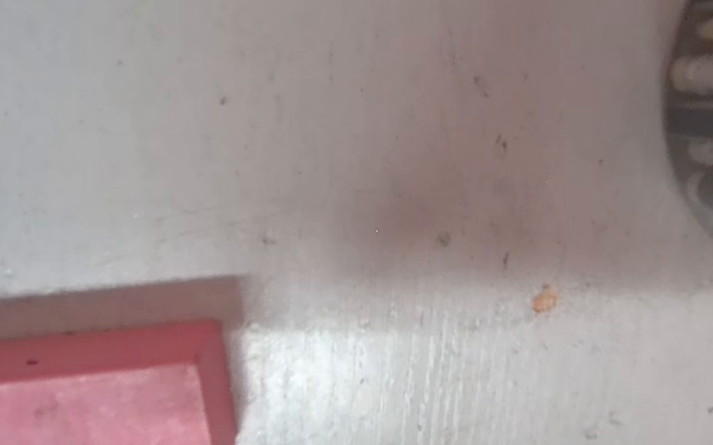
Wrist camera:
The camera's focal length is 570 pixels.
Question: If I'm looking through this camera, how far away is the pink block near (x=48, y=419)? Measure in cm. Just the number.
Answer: 11.8

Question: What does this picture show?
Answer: A scuffed, pale grey surface with a pinkish-red block-like object at the lower left, a small orange spot, and part of a dark rounded object at the right edge.

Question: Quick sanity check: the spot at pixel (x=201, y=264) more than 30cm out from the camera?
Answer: no

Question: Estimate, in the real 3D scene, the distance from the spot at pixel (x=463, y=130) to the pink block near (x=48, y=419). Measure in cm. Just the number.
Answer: 9.3

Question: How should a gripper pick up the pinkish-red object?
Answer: Move so the whole object is in view, then grip it gently by two opposite sides.

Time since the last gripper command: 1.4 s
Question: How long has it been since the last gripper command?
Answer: 1.4 s

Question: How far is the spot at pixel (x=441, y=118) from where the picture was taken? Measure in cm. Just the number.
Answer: 11.1

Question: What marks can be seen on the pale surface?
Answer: Small dark specks and faint scratches

